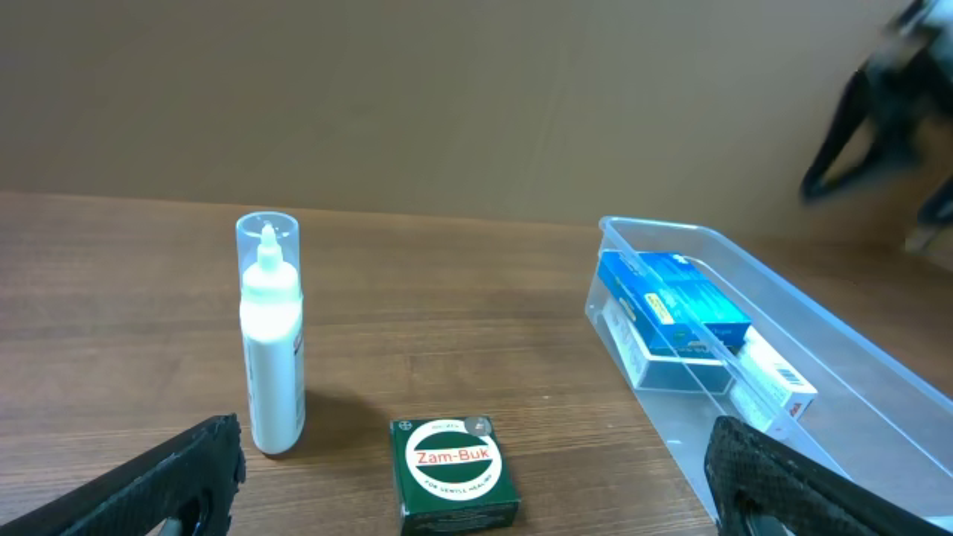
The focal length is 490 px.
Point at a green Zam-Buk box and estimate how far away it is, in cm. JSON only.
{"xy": [457, 498], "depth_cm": 25.6}
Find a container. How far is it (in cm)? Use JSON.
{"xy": [871, 431], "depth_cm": 32.2}
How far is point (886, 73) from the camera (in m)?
0.27
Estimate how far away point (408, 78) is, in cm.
53.5
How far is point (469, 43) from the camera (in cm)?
53.1
